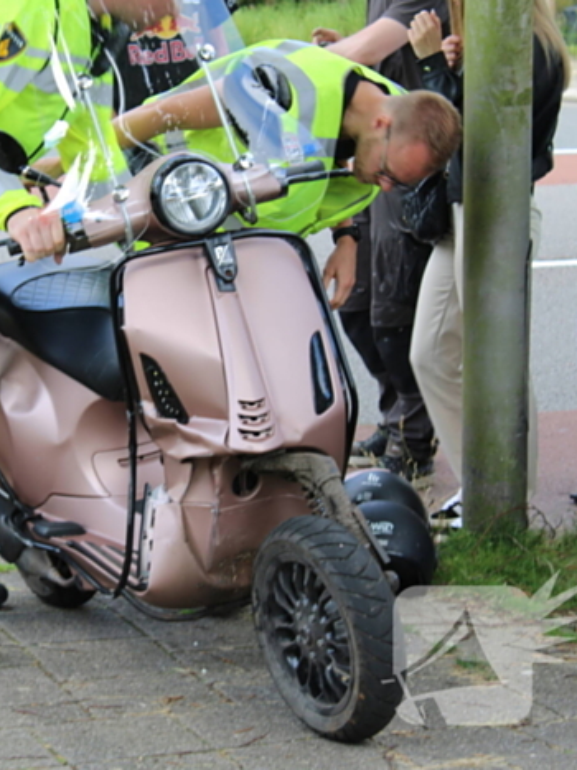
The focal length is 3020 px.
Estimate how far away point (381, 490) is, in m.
8.008
